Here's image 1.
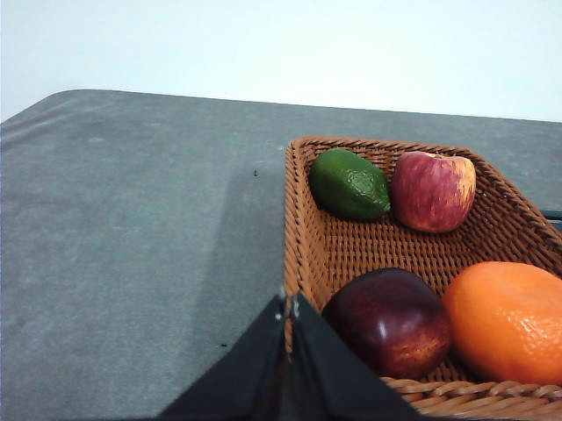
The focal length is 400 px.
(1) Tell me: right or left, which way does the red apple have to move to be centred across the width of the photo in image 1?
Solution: left
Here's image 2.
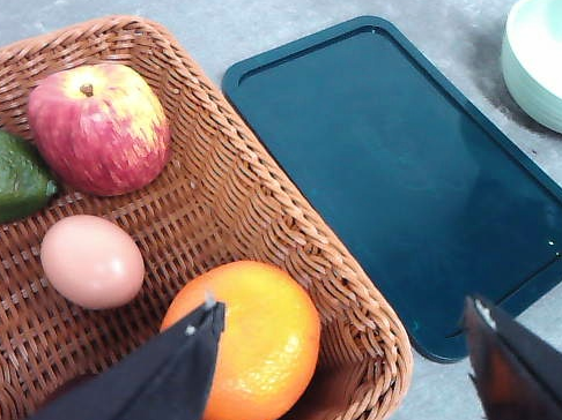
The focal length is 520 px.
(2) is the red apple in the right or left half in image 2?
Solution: left
